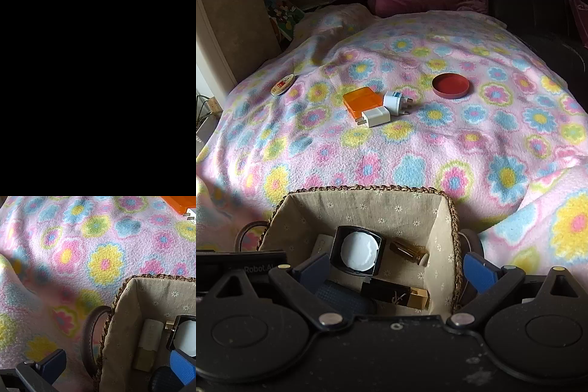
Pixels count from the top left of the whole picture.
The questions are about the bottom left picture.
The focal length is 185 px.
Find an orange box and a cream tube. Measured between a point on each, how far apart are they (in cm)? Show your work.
Orange box: at (180, 197), depth ≈ 29.4 cm
Cream tube: at (148, 342), depth ≈ 26.9 cm
Gap across the image ≈ 27.3 cm
Depth gap = 29.4 - 26.9 = 2.5 cm
Total distance = √(gap across the image² + depth gap²) = √(27.3² + 2.5²) = 27.4 cm
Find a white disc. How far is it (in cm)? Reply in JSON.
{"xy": [192, 337], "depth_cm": 25.9}
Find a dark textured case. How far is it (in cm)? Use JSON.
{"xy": [164, 382], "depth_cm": 23.1}
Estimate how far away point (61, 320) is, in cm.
28.6
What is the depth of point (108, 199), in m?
0.315
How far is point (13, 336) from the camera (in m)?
0.144
